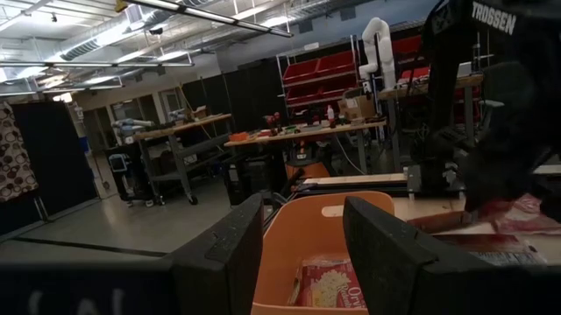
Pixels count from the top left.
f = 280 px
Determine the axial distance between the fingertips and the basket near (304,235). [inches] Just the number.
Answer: 13.4
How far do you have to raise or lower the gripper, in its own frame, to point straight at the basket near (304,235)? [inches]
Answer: down by 9.8
